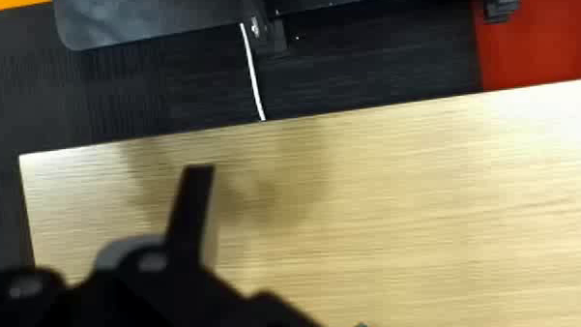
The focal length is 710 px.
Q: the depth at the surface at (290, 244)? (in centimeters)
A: Around 64.6 cm
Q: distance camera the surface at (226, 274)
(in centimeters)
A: Around 65.7 cm
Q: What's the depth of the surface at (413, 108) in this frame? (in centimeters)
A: Around 61.6 cm
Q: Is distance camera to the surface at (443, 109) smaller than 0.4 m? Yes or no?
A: No
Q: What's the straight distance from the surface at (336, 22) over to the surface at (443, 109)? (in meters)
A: Around 0.761 m
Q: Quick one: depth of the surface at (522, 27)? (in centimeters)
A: Around 129.1 cm
